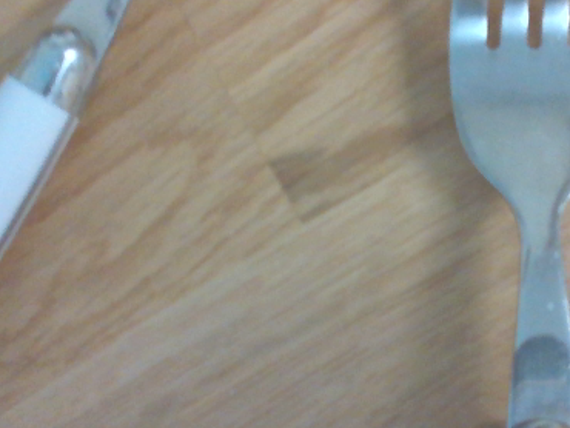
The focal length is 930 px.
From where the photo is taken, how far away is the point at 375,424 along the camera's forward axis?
0.159m

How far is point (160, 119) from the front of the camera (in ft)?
0.556

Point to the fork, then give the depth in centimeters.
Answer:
(538,128), 15.1 centimeters

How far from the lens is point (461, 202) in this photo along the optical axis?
162 mm

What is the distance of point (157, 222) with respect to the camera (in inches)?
6.60

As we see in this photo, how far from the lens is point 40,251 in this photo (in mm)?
169

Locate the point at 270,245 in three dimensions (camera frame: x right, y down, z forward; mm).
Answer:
(-3, 6, 165)

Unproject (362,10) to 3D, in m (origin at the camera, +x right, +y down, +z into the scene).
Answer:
(0.014, -0.037, 0.167)

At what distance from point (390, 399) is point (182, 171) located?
5.4 centimetres

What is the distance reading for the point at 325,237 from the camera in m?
0.164

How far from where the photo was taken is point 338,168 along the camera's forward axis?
0.541 feet

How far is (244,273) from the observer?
165mm

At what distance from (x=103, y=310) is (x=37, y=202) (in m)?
0.023

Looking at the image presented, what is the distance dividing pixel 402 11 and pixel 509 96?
1.04 inches

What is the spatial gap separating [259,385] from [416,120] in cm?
5.4
